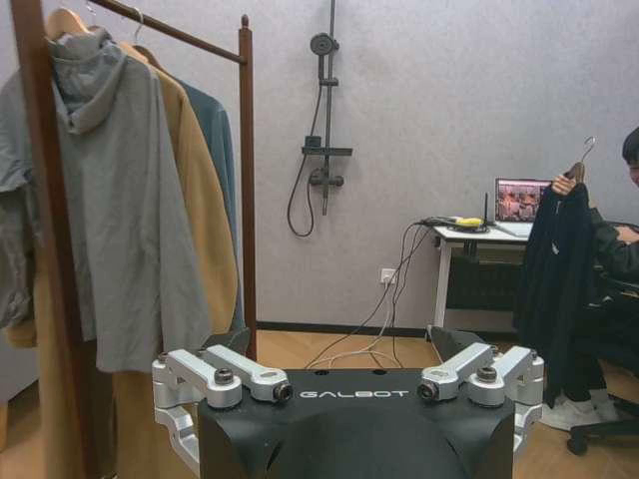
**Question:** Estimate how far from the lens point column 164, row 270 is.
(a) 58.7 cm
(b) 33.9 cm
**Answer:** a

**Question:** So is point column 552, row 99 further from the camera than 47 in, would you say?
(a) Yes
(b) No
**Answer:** a

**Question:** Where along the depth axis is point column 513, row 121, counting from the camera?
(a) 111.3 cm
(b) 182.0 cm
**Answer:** b

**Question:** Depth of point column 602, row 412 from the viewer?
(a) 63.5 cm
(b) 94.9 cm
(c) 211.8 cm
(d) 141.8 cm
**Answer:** d

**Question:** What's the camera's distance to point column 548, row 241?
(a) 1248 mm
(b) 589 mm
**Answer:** a

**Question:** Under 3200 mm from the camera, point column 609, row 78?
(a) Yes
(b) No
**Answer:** a

